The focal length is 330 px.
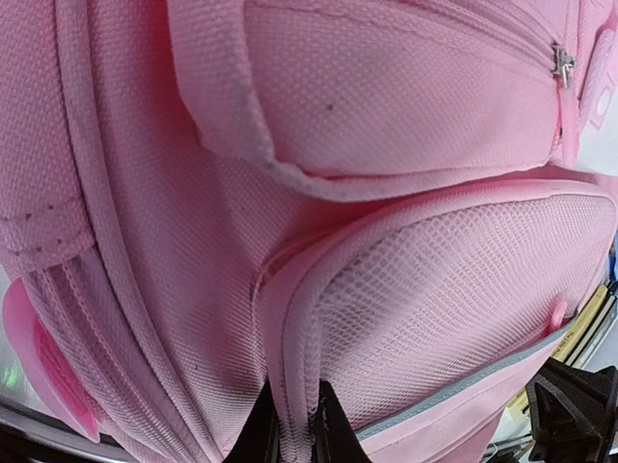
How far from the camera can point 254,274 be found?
0.099 metres

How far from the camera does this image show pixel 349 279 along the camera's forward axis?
0.289 feet

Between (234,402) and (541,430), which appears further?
(541,430)

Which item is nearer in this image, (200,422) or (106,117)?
(106,117)

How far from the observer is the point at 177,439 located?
0.324 ft

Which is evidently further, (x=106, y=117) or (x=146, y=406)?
(x=146, y=406)

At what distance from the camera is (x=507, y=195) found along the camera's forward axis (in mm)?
106

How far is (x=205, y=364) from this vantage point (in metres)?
0.099

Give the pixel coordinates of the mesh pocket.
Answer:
(454, 290)

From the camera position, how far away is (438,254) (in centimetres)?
10.0

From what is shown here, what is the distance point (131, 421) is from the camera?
9.2 centimetres

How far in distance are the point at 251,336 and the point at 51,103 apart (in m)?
0.093

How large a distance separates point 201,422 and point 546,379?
0.237m

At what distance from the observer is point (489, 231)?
0.107 meters

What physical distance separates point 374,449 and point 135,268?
122mm

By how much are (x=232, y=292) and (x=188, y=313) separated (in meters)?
0.015

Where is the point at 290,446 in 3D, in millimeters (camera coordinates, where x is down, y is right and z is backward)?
(60, -3, -76)

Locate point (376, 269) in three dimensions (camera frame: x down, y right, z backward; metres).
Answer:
(0.013, 0.021, -0.092)
